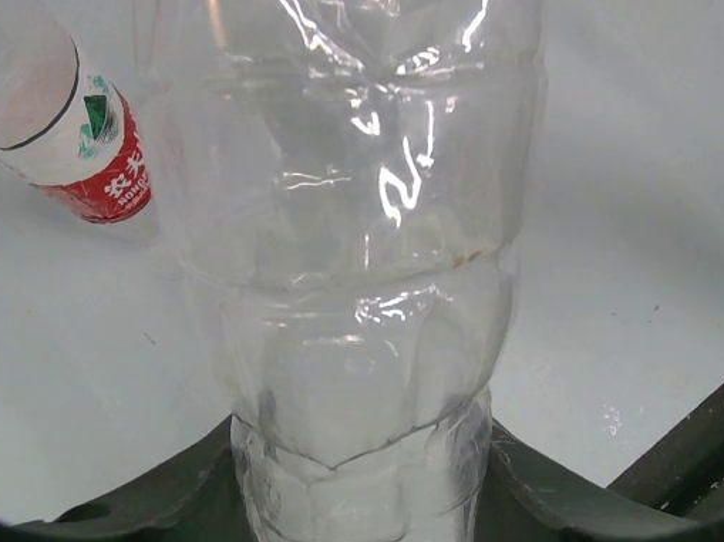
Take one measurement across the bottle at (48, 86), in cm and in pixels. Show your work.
Real size ~ 5.8 cm
Opposite edges: (1, 161), (75, 45)
Apparent size = sqrt((75 - 1)**2 + (161 - 45)**2) = 138 px
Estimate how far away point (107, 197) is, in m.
0.283
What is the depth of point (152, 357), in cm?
33.5
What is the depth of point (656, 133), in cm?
33.5
